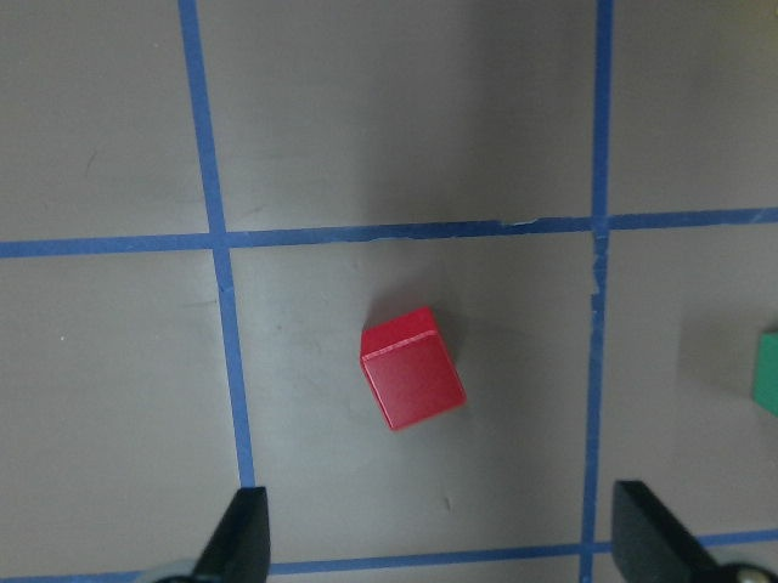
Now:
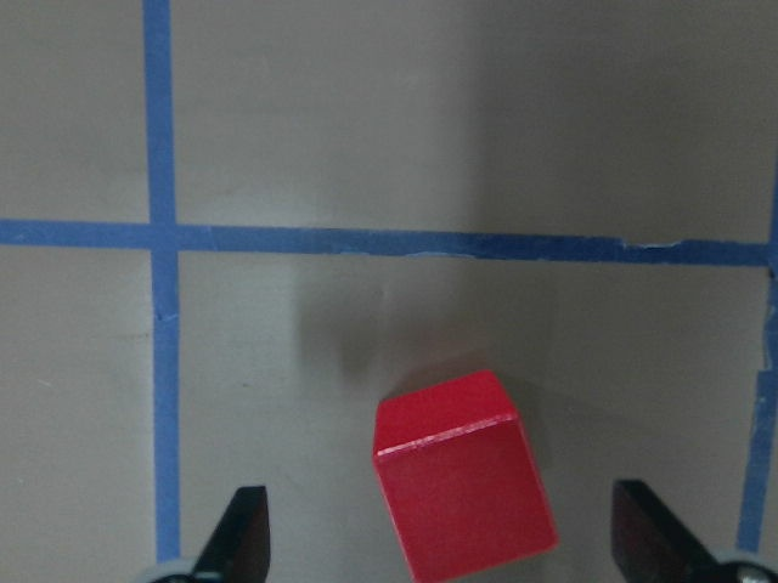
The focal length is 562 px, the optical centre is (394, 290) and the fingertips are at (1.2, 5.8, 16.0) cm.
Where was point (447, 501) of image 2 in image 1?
[402, 382]
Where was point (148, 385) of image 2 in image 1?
[219, 332]
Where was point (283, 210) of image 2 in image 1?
[292, 219]
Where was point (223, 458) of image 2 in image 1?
[270, 373]
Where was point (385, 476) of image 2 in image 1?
[367, 372]
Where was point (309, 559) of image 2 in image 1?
[330, 434]
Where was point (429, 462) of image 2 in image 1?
[390, 361]
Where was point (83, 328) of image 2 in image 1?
[174, 301]
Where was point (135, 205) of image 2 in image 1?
[199, 222]
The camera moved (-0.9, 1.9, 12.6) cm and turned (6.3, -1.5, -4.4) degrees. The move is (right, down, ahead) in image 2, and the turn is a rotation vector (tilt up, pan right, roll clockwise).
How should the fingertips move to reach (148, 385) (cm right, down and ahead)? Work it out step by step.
Same point in image 1: (219, 332)
Lens distortion: small
Without the rotation = (219, 332) rotated by (-6.3, 1.5, 4.4) degrees = (228, 381)
Parallax in x = 228 - 148 = 80 px
Pixels from centre = 228 - 394 = -166 px
Depth = (focal length × move right - pixels from centre × move ahead) / parallax = (562 × (-0.9) - (-166) × 12.6) / 80 = (-505.8 - (-2091.6)) / 80 = 1585.8 / 80 = 19.8 cm
Right of the camera = (x - centre x) × depth / focal length = (148 - 394) × 19.8 / 562 = -8.7 cm
Down from the camera = (y - centre y) × depth / focal length = (385 - 290) × 19.8 / 562 = 3.3 cm
From the fingertips = (right, down, depth) - fingertips = (-8.7, 3.3, 19.8) - (1.2, 5.8, 16.0) = (-9.9, -2.5, 3.8) cm
If I closed now, would that point be between the fingertips? no
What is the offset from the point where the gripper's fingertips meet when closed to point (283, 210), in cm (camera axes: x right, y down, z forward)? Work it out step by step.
Same point in image 1: (292, 219)
Lens distortion: small
Without the rotation = (292, 219) rotated by (-6.3, 1.5, 4.4) degrees = (311, 274)
Parallax in y = 274 - 210 = 64 px
Pixels from centre = 274 - 290 = -16 px
Depth = (focal length × move down - pixels from centre × move ahead) / parallax = (562 × 1.9 - (-16) × 12.6) / 64 = (1067.8 - (-201.6)) / 64 = 1269.4 / 64 = 19.8 cm
Right of the camera = (x - centre x) × depth / focal length = (283 - 394) × 19.8 / 562 = -3.9 cm
Down from the camera = (y - centre y) × depth / focal length = (210 - 290) × 19.8 / 562 = -2.8 cm
From the fingertips = (right, down, depth) - fingertips = (-3.9, -2.8, 19.8) - (1.2, 5.8, 16.0) = (-5.1, -8.6, 3.8) cm
If I closed now, would that point be between the fingertips? no
